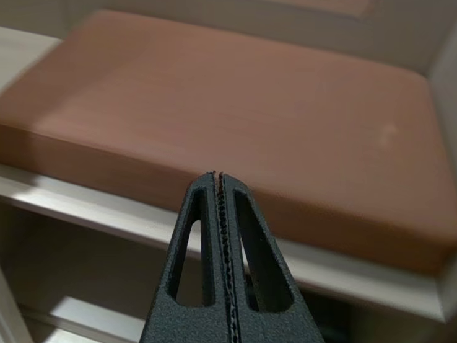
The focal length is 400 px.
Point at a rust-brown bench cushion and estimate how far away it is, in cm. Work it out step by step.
Position in the image: (226, 112)
Edge pixels: (25, 72), (454, 182)
Apparent size = sqrt((454 - 25)**2 + (182 - 72)**2) = 443 px
Physical size ~ 64.3 cm
Depth = focal length * physical size / apparent size = 400 * 64.3 / 443 = 58.1 cm
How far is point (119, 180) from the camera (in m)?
0.557
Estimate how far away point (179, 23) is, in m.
0.776
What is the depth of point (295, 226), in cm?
52.1
